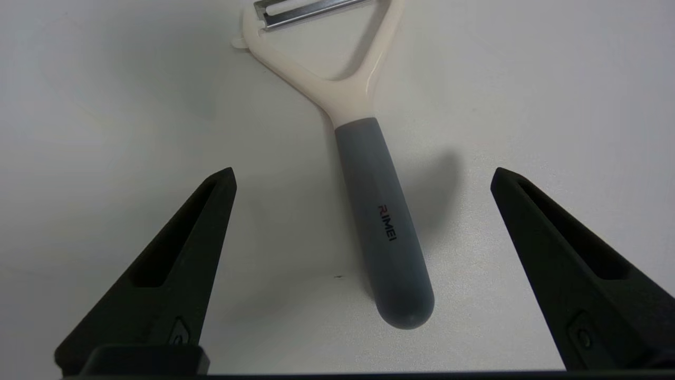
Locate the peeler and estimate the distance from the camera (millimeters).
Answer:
[369,211], 128 millimeters

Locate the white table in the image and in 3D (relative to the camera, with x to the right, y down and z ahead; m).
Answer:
(105, 105), at (-0.100, -0.038, 0.143)

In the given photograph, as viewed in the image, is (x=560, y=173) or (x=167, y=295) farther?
(x=560, y=173)

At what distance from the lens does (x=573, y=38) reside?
0.15m

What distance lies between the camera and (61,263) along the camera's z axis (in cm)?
14.4

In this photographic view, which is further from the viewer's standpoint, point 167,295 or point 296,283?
point 296,283

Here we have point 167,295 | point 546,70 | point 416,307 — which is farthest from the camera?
point 546,70

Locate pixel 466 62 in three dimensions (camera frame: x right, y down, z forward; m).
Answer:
(0.053, -0.057, 0.146)

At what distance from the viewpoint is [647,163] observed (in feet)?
0.49

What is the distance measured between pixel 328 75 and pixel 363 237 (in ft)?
0.23

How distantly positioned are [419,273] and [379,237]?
0.068 ft

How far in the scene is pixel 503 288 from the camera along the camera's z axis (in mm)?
149

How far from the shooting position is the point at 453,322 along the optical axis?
0.487 feet

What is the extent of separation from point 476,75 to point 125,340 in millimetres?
151

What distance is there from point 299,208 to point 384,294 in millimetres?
50

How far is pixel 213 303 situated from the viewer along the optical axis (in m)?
0.15

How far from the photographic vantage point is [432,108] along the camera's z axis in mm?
146

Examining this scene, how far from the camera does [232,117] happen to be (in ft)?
0.47

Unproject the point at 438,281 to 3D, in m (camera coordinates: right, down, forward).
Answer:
(0.042, 0.038, 0.148)
